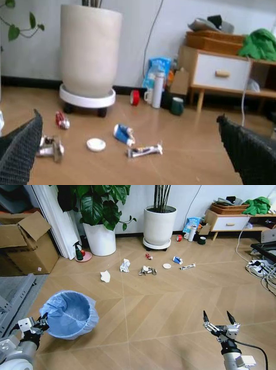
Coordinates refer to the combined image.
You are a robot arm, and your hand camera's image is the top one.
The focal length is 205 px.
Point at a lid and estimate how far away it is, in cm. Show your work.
Location: (95, 144)
Edge pixels: (86, 145), (106, 145)
Size in the image = 106 - 86 = 20 px
Real size ~ 9.7 cm
Depth = focal length * real size / size in the image = 205 * 9.7 / 20 = 99.4 cm
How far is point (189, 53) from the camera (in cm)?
164.1
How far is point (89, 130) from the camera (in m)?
1.16
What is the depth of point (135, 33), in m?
1.74
